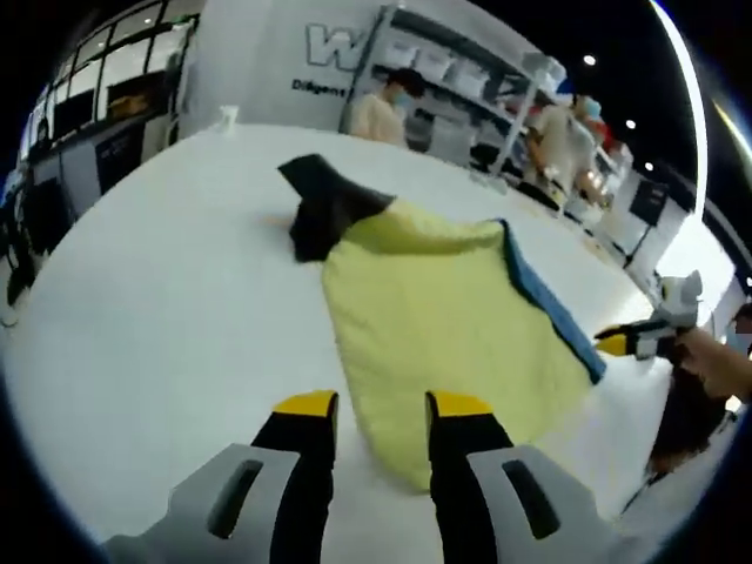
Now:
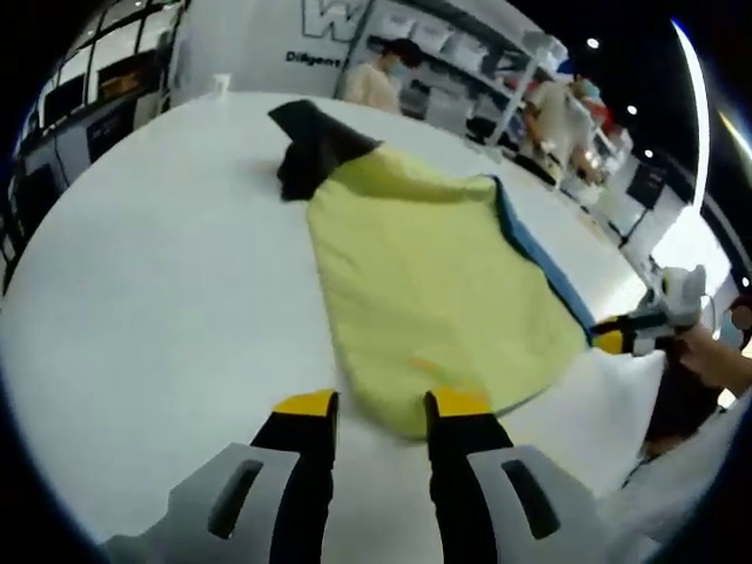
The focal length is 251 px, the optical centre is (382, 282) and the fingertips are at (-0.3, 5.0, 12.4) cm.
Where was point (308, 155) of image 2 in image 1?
[320, 214]
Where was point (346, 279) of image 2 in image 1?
[363, 347]
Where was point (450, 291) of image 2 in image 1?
[460, 350]
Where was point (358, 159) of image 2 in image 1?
[371, 218]
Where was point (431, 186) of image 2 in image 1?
[442, 238]
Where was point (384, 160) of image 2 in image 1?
[397, 218]
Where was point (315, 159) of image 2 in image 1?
[327, 218]
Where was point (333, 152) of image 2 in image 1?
[345, 211]
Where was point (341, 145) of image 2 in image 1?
[353, 203]
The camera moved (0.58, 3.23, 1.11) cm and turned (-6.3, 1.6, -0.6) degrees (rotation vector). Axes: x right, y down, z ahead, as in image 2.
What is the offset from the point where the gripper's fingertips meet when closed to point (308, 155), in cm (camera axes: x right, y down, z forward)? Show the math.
Match in image 1: (320, 214)
Lens distortion: too large to triangulate
Depth ~ 22.2 cm
Right of the camera ~ -7.4 cm
Down from the camera ~ -12.7 cm
Offset = (right, down, depth) - fingertips = (-7.4, -12.7, 22.2) - (-0.3, 5.0, 12.4) = (-7.1, -17.7, 9.8) cm
Between the fingers? no
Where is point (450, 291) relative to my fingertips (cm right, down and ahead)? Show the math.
Match in image 1: (460, 350)
Lens distortion: too large to triangulate
Depth ~ 21.5 cm
Right of the camera ~ 6.0 cm
Down from the camera ~ 0.9 cm
Offset = (right, down, depth) - fingertips = (6.0, 0.9, 21.5) - (-0.3, 5.0, 12.4) = (6.3, -4.1, 9.1) cm
Between the fingers? no
